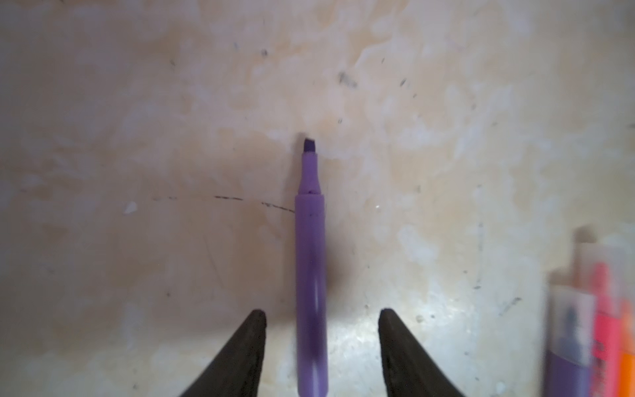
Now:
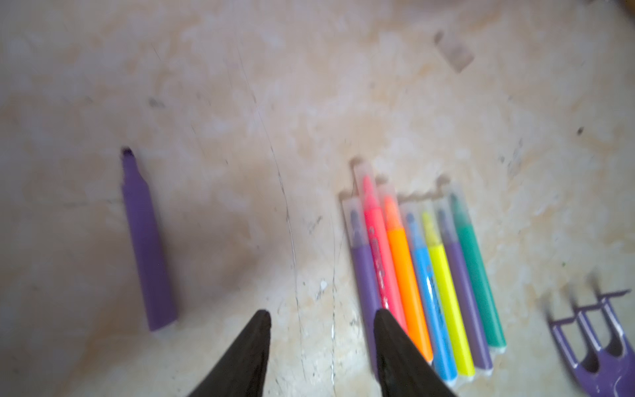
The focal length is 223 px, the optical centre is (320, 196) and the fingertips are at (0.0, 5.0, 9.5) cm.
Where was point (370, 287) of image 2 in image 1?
out of view
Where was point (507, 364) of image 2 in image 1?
out of view
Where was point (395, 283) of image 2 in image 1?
out of view
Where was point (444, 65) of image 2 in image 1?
out of view
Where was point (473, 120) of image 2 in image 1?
out of view
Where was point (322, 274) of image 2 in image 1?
[502, 373]
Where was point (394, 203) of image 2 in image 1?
[632, 315]
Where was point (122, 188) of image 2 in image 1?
[292, 194]
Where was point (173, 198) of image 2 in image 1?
[344, 222]
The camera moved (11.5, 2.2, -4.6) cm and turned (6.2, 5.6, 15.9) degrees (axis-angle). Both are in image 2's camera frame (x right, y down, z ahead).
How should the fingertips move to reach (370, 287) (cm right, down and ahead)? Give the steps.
Same point in image 1: out of view, so can't triangulate
Estimated depth ≈ 16.8 cm
Right of the camera ≈ 3.8 cm
Down from the camera ≈ 6.4 cm
Offset = (right, down, depth) - fingertips = (3.8, 6.4, 16.8) - (0.0, 5.0, 9.5) = (3.8, 1.4, 7.3) cm
Between the fingers? no
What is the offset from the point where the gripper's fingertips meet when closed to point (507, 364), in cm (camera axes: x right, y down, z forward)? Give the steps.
Same point in image 1: out of view, so can't triangulate
Estimated depth ≈ 18.8 cm
Right of the camera ≈ 15.8 cm
Down from the camera ≈ 13.3 cm
Offset = (right, down, depth) - fingertips = (15.8, 13.3, 18.8) - (0.0, 5.0, 9.5) = (15.8, 8.3, 9.3) cm
Between the fingers? no
